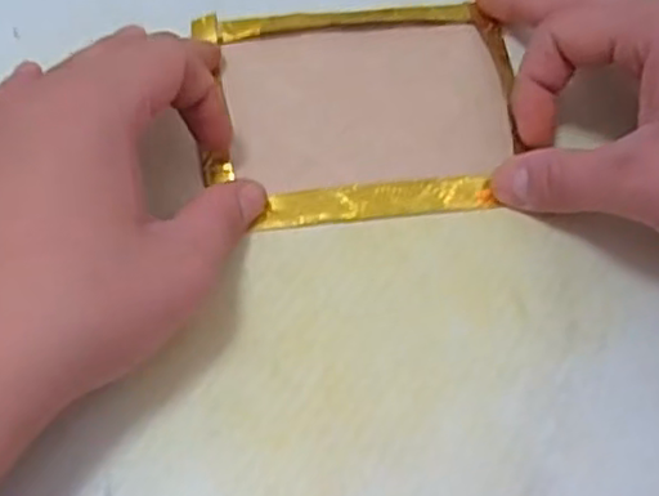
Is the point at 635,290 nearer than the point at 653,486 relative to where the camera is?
No

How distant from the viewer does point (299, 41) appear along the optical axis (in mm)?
335

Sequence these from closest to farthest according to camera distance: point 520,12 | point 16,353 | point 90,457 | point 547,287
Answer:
point 16,353 < point 90,457 < point 547,287 < point 520,12

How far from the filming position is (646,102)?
10.61 inches

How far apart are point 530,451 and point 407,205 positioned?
98 mm

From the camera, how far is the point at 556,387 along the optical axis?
0.271 metres

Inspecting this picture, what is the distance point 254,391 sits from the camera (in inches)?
10.41

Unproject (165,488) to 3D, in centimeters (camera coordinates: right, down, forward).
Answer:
(-5.1, 7.4, 24.9)

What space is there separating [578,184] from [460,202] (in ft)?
0.149

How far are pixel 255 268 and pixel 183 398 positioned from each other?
5.3 cm

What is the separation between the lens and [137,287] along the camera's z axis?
22.6 cm

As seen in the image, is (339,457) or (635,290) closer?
(339,457)

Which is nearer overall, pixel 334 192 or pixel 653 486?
pixel 653 486

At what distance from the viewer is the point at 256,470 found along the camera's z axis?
9.90 inches

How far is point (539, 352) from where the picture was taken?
277 millimetres

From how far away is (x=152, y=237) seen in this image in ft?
0.781

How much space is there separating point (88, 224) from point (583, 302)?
16.8 centimetres

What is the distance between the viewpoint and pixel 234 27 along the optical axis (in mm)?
333

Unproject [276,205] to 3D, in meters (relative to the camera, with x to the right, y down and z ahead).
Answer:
(-0.020, -0.015, 0.301)

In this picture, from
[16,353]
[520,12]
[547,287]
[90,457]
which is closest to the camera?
[16,353]

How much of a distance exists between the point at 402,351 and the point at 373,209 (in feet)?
0.188

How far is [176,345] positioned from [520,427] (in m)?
0.116

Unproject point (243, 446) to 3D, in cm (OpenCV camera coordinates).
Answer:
(-2.7, 6.2, 25.5)
